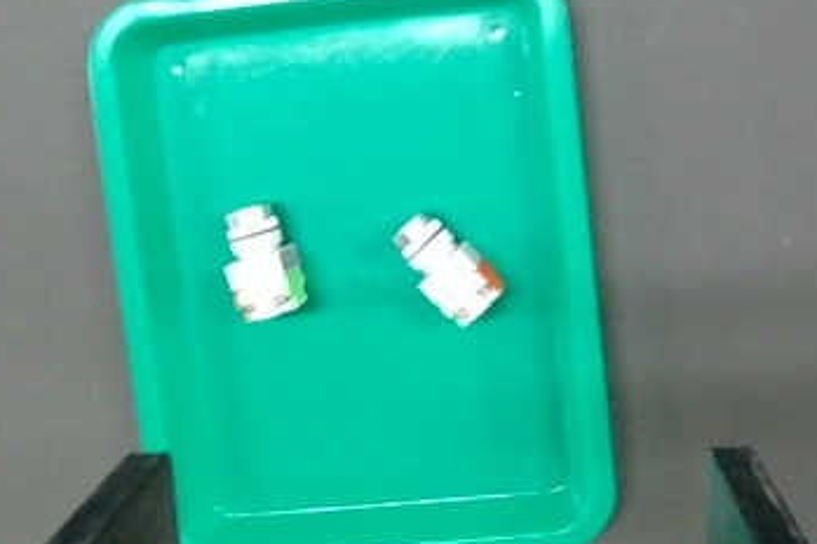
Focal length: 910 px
Q1. Is the green tray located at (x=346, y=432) located at the right of the gripper, in this picture? Yes or no?
A1. no

Q2. how far ahead of the gripper tips is the green tray along its axis
I need it in centimeters.
A2. ~36.2 cm

